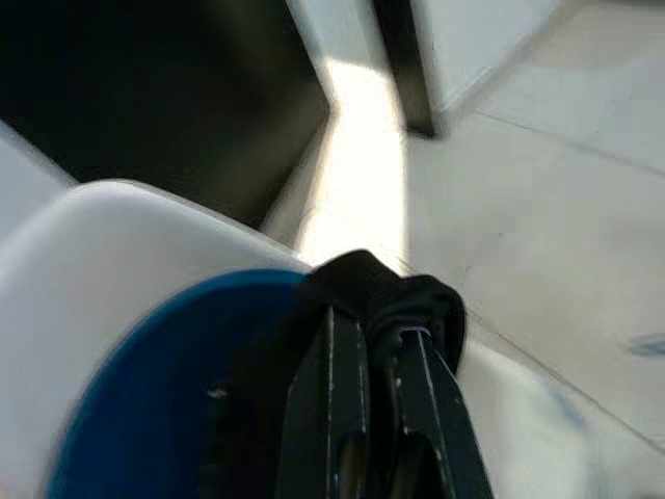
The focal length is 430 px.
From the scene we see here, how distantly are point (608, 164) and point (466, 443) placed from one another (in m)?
1.12

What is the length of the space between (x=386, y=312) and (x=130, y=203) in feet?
0.98

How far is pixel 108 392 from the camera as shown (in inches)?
11.39

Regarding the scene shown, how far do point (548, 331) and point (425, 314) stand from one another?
847 millimetres

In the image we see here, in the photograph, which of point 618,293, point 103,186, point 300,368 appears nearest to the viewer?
point 300,368

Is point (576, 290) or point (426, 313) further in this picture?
point (576, 290)

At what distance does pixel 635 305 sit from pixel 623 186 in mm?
287

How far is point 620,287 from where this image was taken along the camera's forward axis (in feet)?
2.70

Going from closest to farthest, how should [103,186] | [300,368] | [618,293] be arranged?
[300,368] → [103,186] → [618,293]

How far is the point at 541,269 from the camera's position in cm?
89.6

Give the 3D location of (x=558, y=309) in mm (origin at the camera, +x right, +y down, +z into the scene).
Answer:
(449, 124, 844)

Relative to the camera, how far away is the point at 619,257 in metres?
0.85

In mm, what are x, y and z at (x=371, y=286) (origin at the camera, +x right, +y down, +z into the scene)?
(9, 9, 100)

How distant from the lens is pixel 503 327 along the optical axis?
0.84 m

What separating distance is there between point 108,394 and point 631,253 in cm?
94.5

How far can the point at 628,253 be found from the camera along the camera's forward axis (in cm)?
85.2

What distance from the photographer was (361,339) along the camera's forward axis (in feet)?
0.27

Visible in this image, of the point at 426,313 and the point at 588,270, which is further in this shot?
the point at 588,270

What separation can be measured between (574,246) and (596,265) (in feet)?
0.20

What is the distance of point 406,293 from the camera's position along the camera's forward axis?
96 millimetres

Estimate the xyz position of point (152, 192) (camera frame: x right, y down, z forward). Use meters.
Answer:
(-0.148, -0.044, 0.341)

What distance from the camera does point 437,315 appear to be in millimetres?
98

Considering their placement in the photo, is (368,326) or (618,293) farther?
(618,293)
